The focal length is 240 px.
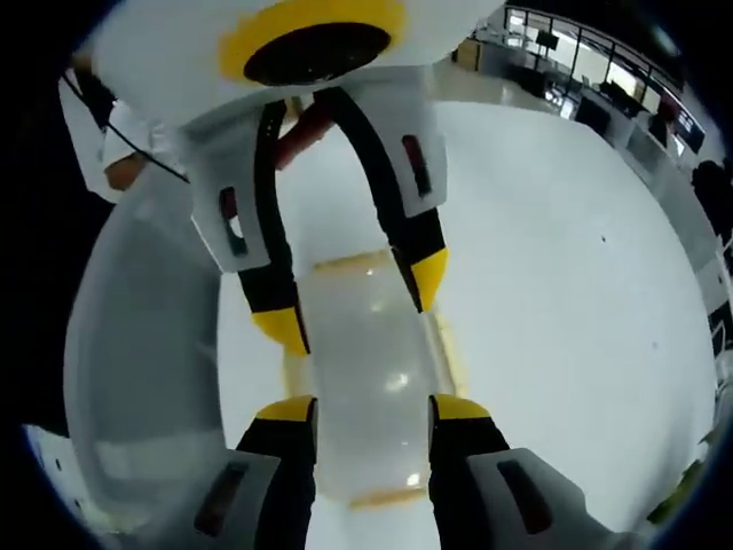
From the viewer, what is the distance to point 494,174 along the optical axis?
33.2cm

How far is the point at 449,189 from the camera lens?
0.32m

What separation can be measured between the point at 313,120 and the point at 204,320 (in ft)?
0.93

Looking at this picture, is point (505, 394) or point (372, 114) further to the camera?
point (505, 394)

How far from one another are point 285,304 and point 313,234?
8.18 inches

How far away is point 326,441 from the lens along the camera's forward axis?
0.19 meters

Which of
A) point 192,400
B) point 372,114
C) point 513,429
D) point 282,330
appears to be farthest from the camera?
point 192,400

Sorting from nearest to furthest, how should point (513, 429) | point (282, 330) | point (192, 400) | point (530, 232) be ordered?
point (282, 330), point (513, 429), point (192, 400), point (530, 232)

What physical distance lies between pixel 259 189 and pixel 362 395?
0.634 ft

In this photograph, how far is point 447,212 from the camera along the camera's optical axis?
11.67 inches

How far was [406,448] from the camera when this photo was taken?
18.0cm

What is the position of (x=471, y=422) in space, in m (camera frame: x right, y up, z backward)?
(0.039, -0.054, -0.077)

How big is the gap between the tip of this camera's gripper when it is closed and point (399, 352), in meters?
0.10

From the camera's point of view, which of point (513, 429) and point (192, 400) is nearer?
point (513, 429)

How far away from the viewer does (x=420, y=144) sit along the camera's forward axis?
0.08 meters

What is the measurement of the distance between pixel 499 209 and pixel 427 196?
264mm

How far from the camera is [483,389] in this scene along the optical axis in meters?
0.20

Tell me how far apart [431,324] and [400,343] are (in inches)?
1.41

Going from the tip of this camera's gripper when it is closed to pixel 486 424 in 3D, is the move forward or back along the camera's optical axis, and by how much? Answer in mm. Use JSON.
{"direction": "back", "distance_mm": 54}

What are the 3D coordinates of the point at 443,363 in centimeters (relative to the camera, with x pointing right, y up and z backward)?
(6.9, -7.7, -21.4)

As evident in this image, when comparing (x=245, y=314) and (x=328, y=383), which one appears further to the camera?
(x=245, y=314)

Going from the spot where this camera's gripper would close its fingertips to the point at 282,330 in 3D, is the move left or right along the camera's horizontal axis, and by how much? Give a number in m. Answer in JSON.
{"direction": "left", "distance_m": 0.055}

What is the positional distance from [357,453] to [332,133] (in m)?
0.52

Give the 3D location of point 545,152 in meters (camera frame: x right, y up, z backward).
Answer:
(0.386, 0.287, -0.374)

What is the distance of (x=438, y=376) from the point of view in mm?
209

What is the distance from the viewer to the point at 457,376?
0.21m

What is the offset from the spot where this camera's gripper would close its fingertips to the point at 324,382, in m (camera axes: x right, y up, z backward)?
(-0.055, -0.040, -0.087)
